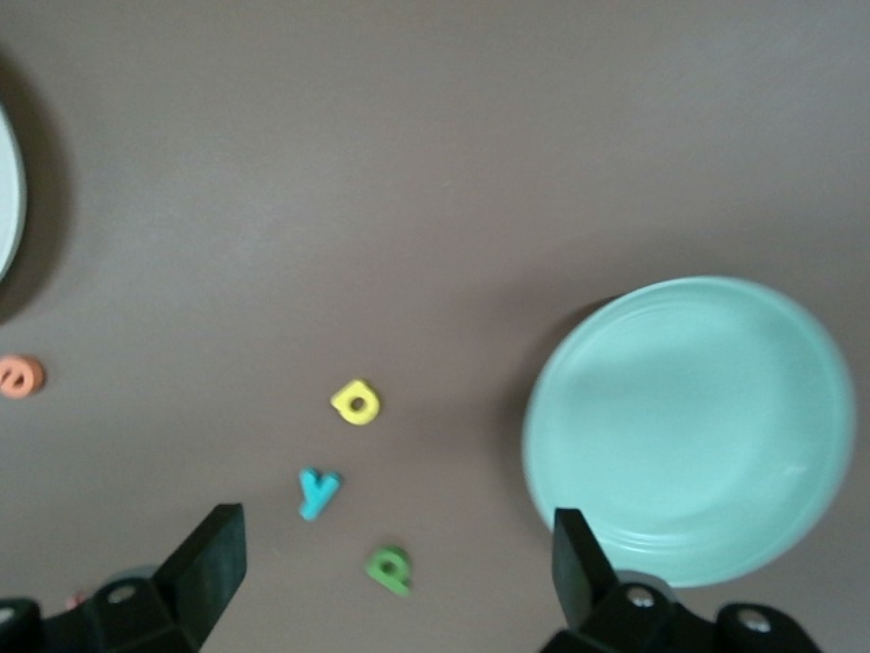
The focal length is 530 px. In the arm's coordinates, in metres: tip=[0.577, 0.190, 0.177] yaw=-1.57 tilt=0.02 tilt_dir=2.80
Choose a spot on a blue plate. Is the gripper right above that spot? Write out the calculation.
Blue plate: at (689, 418)
Going straight down, the gripper lands at: (421, 383)
Gap right in the image ≈ 0.174 m
Gap up in the image ≈ -0.024 m
Image right, in the arm's axes = (cos(yaw), sin(yaw)) = (cos(-1.57), sin(-1.57)) = (0.001, -1.000)
Image up, in the arm's axes = (-sin(yaw), cos(yaw)) = (1.000, 0.001)
Move = gap right * image right + gap up * image up = 0.174 * (0.001, -1.000) + (-0.024) * (1.000, 0.001) = (-0.024, -0.174) m
Target = tip + move = (0.577, 0.190) + (-0.024, -0.174) = (0.553, 0.016) m
Distance to move = sqrt((-0.024)^2 + (-0.174)^2) = 0.176 m
Lined up (within 0.02 m)? 0.176 >= 0.02, so no
